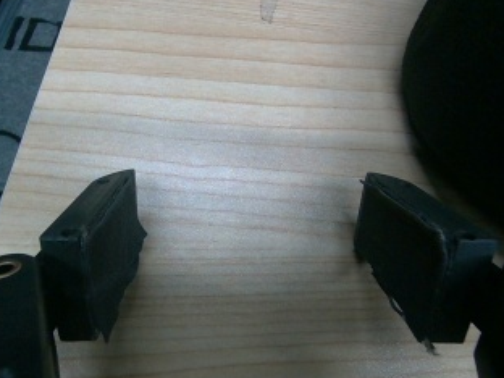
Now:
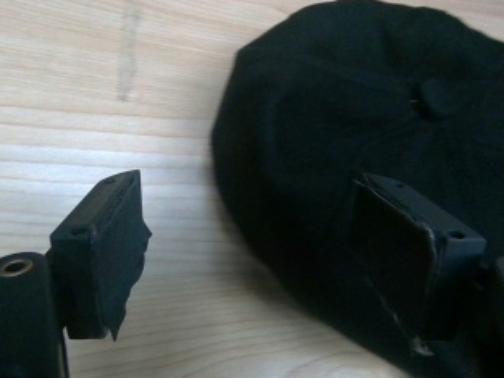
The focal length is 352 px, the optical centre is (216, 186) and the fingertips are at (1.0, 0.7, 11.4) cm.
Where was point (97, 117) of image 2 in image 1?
[235, 41]
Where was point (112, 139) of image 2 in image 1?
[256, 69]
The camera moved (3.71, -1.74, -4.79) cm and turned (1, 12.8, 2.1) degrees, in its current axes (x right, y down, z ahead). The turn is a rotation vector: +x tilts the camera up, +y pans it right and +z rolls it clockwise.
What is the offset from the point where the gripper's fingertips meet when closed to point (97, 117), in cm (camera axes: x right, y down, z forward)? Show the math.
In image 1: (235, 41)
Lens distortion: small
With the camera's turn undone = (235, 41) rotated by (-1, -12.8, -2.1) degrees = (151, 47)
Parallax in y = 47 - 117 = -70 px
Pixels from centre = 47 - 186 = -139 px
Depth = (focal length * move down - pixels from centre * move ahead) / parallax = (352 * (-1.74) - (-139) * (-4.79)) / (-70) = (-612.48 - 665.81) / (-70) = -1278.29 / (-70) = 18.3 cm
Right of the camera = (x - centre x) * depth / focal length = (97 - 216) * 18.3 / 352 = -6.2 cm
Down from the camera = (y - centre y) * depth / focal length = (117 - 186) * 18.3 / 352 = -3.6 cm
From the fingertips = (right, down, depth) - fingertips = (-6.2, -3.6, 18.3) - (1.0, 0.7, 11.4) = (-7.2, -4.3, 6.9) cm
Between the fingers? no
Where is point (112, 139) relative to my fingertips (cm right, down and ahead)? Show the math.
In image 1: (256, 69)
Lens distortion: small
With the camera's turn undone = (256, 69) rotated by (-1, -12.8, -2.1) degrees = (173, 76)
Parallax in y = 76 - 139 = -63 px
Pixels from centre = 76 - 186 = -110 px
Depth = (focal length * move down - pixels from centre * move ahead) / parallax = (352 * (-1.74) - (-110) * (-4.79)) / (-63) = (-612.48 - 526.9) / (-63) = -1139.38 / (-63) = 18.1 cm
Right of the camera = (x - centre x) * depth / focal length = (112 - 216) * 18.1 / 352 = -5.3 cm
Down from the camera = (y - centre y) * depth / focal length = (139 - 186) * 18.1 / 352 = -2.4 cm
From the fingertips = (right, down, depth) - fingertips = (-5.3, -2.4, 18.1) - (1.0, 0.7, 11.4) = (-6.3, -3.1, 6.7) cm
Between the fingers? no
